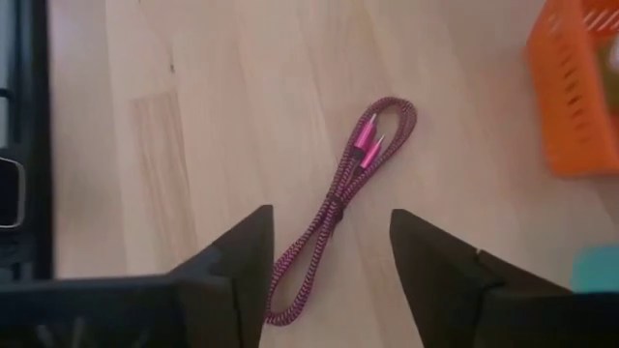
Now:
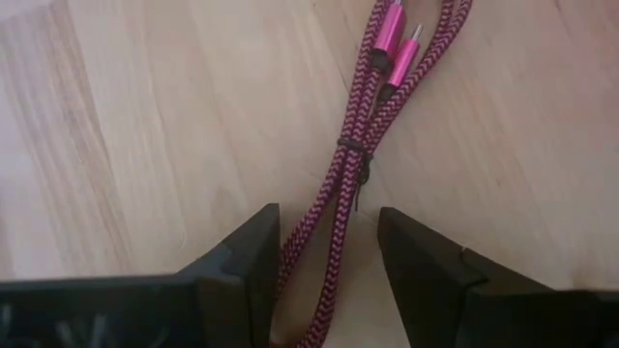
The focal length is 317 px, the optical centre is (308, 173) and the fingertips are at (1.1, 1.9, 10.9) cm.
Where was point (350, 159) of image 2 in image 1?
[331, 207]
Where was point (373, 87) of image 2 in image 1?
[351, 167]
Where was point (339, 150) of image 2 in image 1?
[326, 200]
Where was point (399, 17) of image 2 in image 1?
[371, 131]
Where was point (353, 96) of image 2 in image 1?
[338, 170]
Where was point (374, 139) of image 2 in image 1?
[348, 197]
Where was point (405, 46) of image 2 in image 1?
[374, 147]
